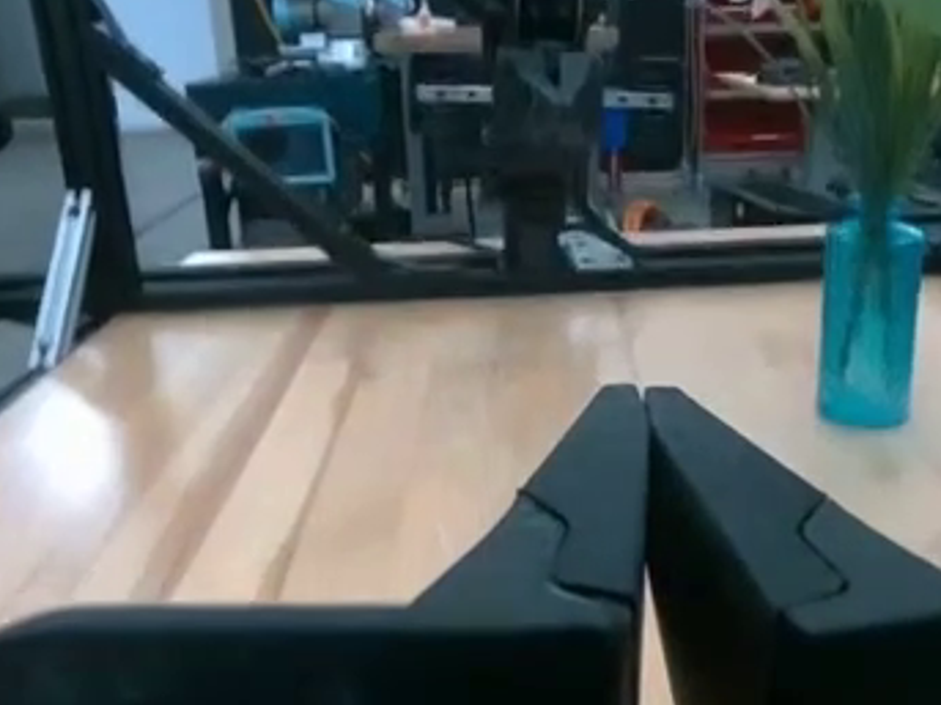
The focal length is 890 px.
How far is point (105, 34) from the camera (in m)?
0.68
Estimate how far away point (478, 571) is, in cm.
6.2
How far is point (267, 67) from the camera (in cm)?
279.7
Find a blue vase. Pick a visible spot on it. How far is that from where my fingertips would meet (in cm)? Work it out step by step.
Where the fingertips would meet: pixel (647, 416), depth ≈ 10.9 cm
Blue vase: pixel (871, 297), depth ≈ 50.0 cm
Ahead = object depth − fingertip depth = 50.0 − 10.9 = 39.1 cm
Right of the fingertips ≈ 16.4 cm
Down from the fingertips ≈ 0.0 cm
Distance = √(ahead² + right² + down²) = √(39.1² + 16.4² + 0.0²) = 42.4 cm
